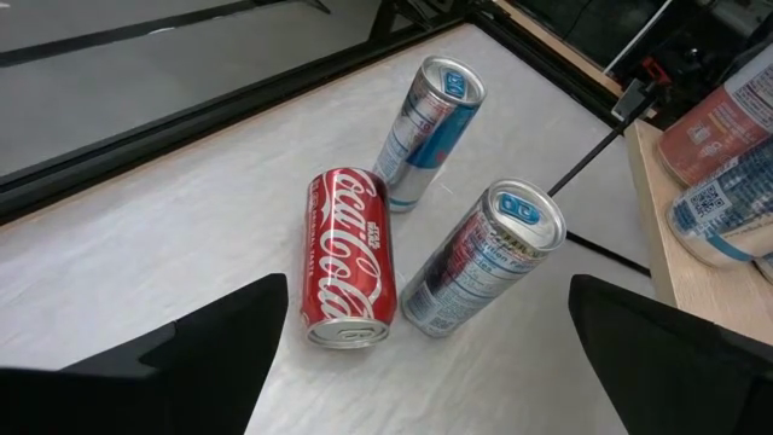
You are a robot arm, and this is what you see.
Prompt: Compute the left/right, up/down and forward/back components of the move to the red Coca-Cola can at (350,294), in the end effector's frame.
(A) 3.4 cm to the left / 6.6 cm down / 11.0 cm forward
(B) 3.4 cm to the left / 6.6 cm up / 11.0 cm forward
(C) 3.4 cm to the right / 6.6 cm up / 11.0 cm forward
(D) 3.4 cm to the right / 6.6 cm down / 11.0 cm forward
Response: (A)

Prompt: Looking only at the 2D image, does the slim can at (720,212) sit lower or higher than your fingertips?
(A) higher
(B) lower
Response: (A)

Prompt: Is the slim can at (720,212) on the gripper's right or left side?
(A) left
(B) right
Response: (B)

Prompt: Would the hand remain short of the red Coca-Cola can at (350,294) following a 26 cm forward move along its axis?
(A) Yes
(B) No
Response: (B)

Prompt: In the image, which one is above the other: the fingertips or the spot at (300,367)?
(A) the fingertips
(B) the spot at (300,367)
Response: (A)

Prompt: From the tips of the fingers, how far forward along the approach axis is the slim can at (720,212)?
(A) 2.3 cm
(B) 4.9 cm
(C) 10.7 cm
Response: (C)

